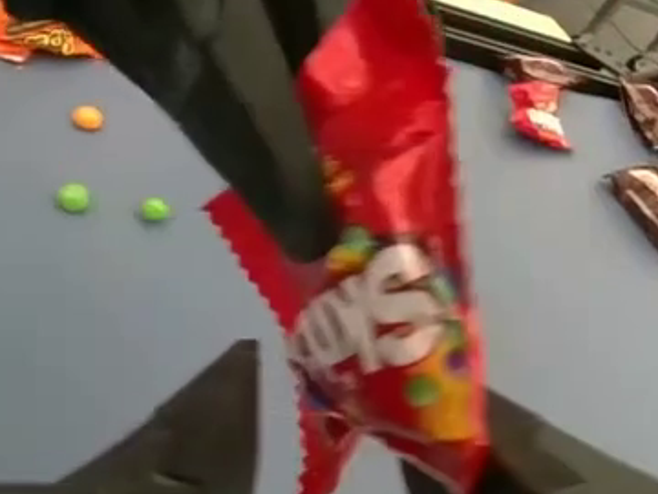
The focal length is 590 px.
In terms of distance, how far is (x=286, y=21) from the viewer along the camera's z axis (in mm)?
102

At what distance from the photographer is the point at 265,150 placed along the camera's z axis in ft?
0.289

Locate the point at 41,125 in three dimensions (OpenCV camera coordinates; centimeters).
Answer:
(-14.4, -6.1, 28.4)

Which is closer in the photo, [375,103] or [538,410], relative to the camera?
[375,103]

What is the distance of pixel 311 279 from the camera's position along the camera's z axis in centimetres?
9.0

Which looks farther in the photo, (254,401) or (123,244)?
(123,244)

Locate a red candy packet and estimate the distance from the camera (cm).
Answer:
[390,240], 8.0 cm

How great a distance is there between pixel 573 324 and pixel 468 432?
0.319 metres

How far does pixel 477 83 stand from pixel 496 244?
0.213 metres

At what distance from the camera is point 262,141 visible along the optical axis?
88 mm

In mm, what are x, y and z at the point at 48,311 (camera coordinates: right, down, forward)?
(-110, 25, 221)

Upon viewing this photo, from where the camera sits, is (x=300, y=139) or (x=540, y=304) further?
(x=540, y=304)

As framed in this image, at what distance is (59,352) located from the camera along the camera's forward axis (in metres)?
0.212

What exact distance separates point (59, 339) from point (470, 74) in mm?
444

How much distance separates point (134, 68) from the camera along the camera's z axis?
104 mm

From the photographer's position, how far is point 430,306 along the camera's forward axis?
7.5 cm

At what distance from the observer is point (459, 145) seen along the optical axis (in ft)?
1.474

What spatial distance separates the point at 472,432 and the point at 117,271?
0.681 ft
